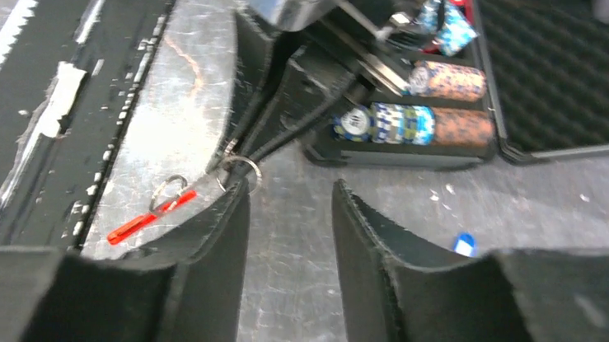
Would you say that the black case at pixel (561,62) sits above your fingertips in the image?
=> Yes.
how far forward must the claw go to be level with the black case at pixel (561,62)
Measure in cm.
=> Roughly 23.6 cm ahead of the tips.
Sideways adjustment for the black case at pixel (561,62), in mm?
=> Probably 296 mm right.
